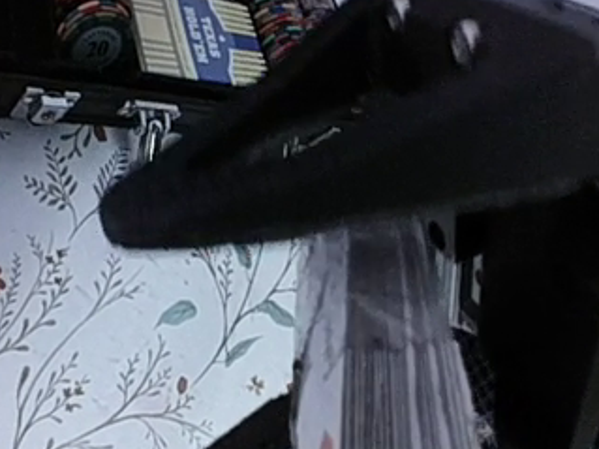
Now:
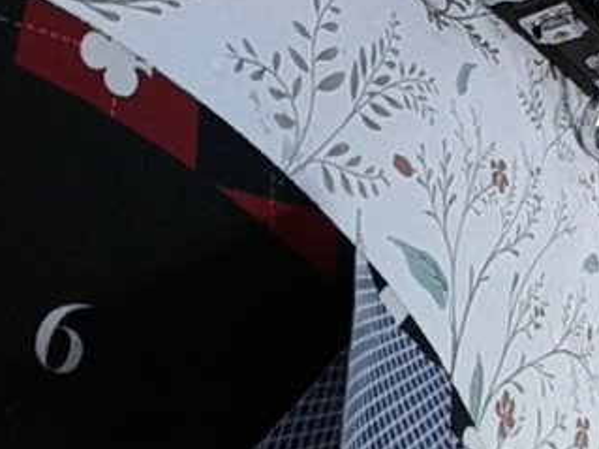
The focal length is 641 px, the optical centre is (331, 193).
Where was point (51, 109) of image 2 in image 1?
out of view
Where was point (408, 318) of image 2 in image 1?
out of view
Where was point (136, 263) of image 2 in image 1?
out of view
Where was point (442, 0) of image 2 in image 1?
out of view
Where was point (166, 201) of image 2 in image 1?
out of view
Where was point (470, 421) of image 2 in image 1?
out of view
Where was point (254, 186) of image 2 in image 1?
out of view
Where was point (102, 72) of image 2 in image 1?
out of view
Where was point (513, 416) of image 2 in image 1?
out of view
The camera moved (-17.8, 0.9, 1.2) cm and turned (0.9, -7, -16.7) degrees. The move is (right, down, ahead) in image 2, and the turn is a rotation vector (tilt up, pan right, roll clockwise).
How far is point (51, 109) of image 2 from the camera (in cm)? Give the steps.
Same point in image 1: out of view, so can't triangulate
Estimated depth: about 10.8 cm
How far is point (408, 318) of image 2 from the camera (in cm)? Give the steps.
Same point in image 1: out of view, so can't triangulate
Estimated depth: about 17.1 cm
